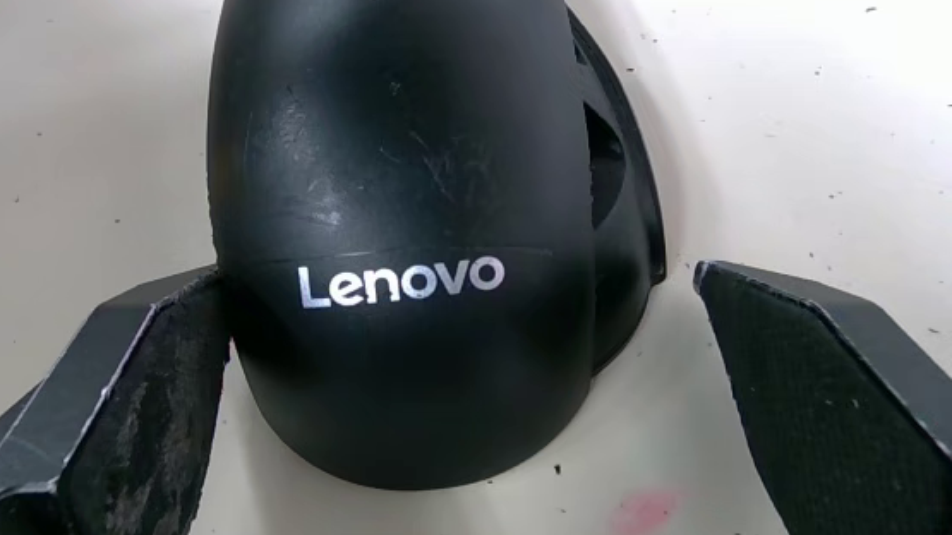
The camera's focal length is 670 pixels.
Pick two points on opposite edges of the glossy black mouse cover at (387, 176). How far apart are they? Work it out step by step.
Real span ≈ 7.3 cm
Endpoints: (211, 202), (640, 141)
Span in the image = √((640 - 211)² + (202 - 141)²) = 433 px
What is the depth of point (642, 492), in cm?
9.0
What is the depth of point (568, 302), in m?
0.09
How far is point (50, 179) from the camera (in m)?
0.14
